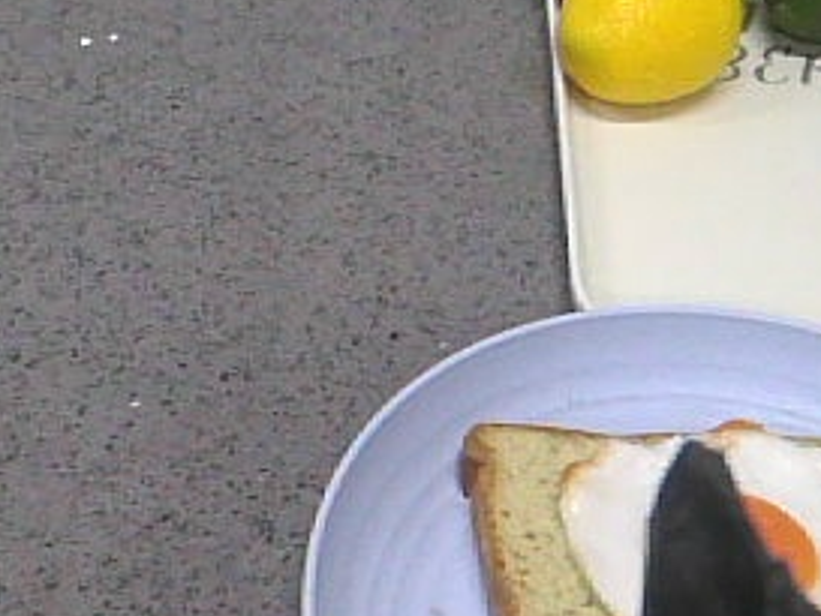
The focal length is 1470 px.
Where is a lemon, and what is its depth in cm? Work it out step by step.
Position in the image: (651, 19)
Edges: (560, 27), (738, 27)
Size in pixels = 738 - 560 = 178 px
Real size ≈ 6.5 cm
Distance from the camera = focal length × real size / size in pixels = 1470 × 6.5 / 178 = 53.7 cm
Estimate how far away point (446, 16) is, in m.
0.623
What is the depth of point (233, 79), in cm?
57.8
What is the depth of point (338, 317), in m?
0.476
